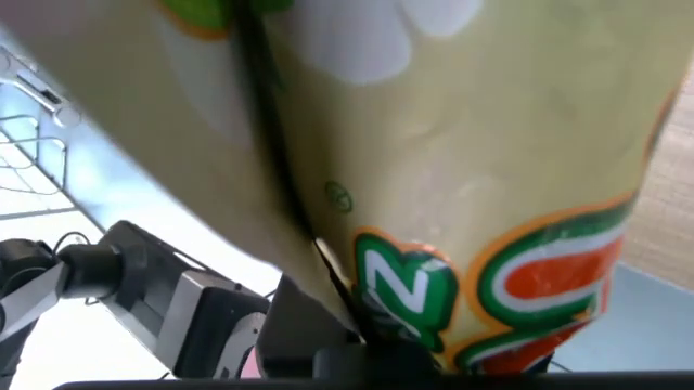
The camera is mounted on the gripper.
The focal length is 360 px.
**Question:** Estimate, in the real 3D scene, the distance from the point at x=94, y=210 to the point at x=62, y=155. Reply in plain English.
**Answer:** 1.7 ft or so.

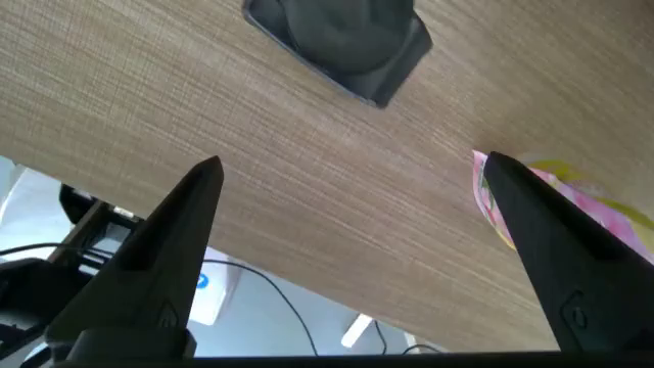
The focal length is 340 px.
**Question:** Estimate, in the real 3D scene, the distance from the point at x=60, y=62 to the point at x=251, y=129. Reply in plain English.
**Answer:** 0.4 ft or so.

